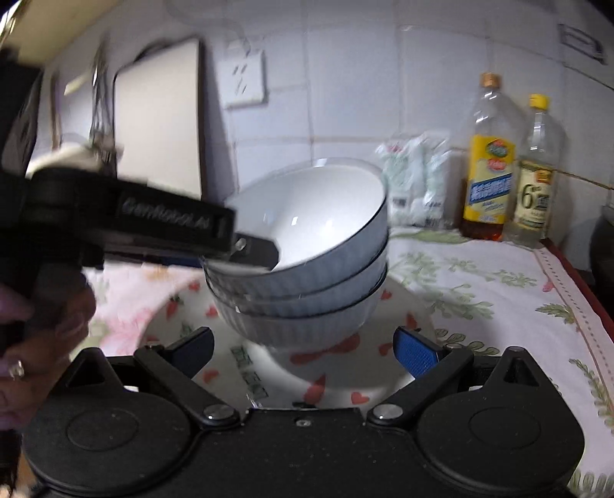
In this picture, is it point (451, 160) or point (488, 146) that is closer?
point (488, 146)

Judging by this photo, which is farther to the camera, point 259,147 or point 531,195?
point 259,147

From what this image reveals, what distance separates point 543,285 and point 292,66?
499mm

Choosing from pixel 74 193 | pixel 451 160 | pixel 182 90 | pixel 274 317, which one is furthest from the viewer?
pixel 182 90

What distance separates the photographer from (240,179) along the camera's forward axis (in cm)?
53.0

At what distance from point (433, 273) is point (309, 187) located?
8.01 inches

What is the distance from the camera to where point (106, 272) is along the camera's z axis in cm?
35.7

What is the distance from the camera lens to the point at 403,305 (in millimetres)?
200

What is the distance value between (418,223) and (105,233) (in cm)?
41.7

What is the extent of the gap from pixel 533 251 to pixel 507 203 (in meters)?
0.09

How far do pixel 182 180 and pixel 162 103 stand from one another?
0.17 metres

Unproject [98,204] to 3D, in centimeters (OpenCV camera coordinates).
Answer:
(-6.4, -1.9, 7.1)

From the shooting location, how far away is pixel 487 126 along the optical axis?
31.0 centimetres

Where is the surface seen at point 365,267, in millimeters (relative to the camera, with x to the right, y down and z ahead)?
(30, 1, 133)

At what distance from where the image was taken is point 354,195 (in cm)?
16.1

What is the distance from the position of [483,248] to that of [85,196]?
1.426 ft

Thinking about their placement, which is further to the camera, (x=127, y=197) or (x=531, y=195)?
(x=531, y=195)

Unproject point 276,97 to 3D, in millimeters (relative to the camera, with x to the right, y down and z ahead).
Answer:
(-45, -287, 429)

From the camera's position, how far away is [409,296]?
203 mm

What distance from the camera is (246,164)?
510mm

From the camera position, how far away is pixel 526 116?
30.6 centimetres

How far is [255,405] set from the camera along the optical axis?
0.512 feet

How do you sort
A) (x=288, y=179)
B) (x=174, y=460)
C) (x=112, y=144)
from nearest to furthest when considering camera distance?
(x=174, y=460) < (x=288, y=179) < (x=112, y=144)
